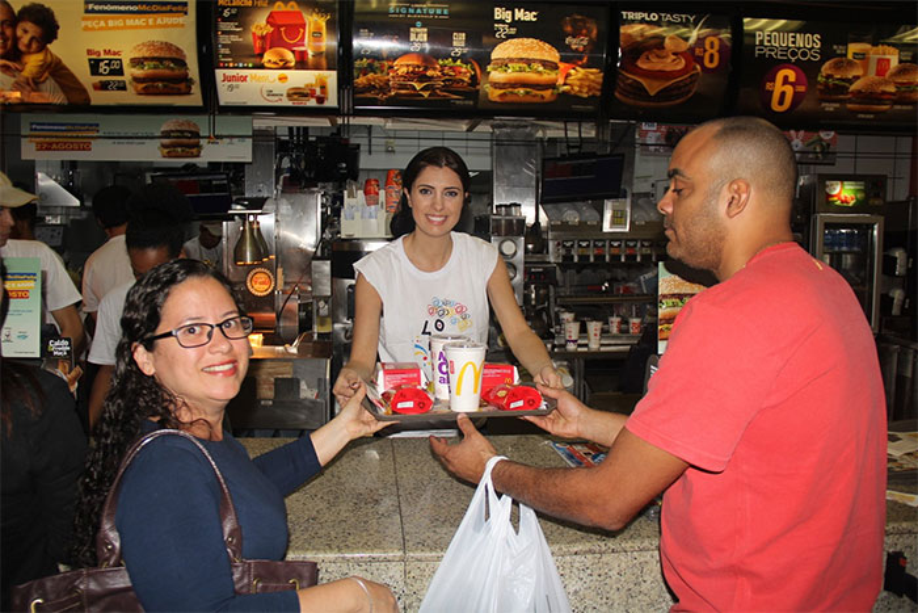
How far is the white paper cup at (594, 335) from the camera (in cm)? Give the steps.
Edge pixels: (593, 320), (593, 350)
Physical size ≈ 30.0 cm
Apparent size = 350 − 320 = 30 px
Focal length ≈ 680 px
Depth = focal length × physical size ÷ apparent size = 680 × 30.0 ÷ 30 = 680.0 cm
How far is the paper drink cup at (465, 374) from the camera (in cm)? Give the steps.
Edge pixels: (463, 342), (470, 413)
Physical size ≈ 21.4 cm
Apparent size = √((470 − 463)² + (413 − 342)²) = 71 px
Depth = focal length × physical size ÷ apparent size = 680 × 21.4 ÷ 71 = 205.0 cm
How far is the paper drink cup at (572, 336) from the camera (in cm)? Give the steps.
Edge pixels: (572, 321), (572, 349)
Physical size ≈ 28.9 cm
Apparent size = 349 − 321 = 28 px
Depth = focal length × physical size ÷ apparent size = 680 × 28.9 ÷ 28 = 701.9 cm
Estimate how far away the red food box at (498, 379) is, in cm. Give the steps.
Edge pixels: (481, 381), (519, 380)
Physical size ≈ 12.7 cm
Apparent size = √((519 − 481)² + (381 − 380)²) = 38 px
Depth = focal length × physical size ÷ apparent size = 680 × 12.7 ÷ 38 = 227.3 cm
